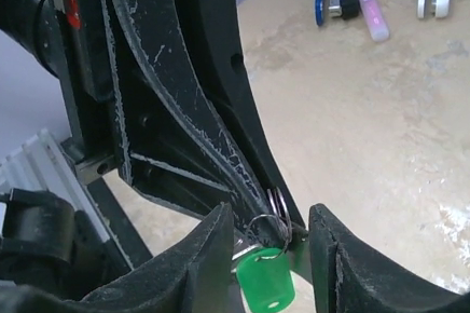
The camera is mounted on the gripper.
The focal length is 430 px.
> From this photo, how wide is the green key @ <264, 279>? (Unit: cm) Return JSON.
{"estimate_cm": 2.2}
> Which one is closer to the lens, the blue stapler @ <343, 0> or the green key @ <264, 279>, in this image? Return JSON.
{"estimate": "green key"}
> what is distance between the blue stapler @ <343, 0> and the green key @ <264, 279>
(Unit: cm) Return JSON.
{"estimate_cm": 53.5}
